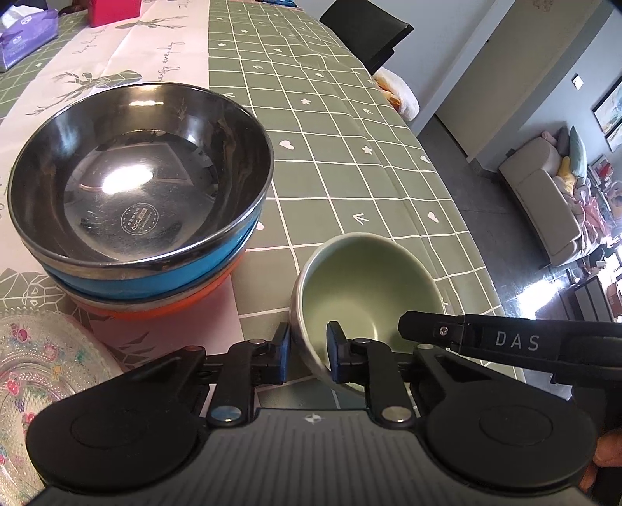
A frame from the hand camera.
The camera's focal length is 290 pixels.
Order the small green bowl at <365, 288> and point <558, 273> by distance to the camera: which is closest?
The small green bowl at <365, 288> is closer to the camera.
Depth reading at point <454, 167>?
1921 mm, roughly.
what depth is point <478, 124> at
Around 1926 mm.
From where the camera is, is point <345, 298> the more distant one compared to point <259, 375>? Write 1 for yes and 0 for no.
1
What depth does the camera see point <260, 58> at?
Depth: 365 mm.
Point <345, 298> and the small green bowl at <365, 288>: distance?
They're about 16 mm apart.
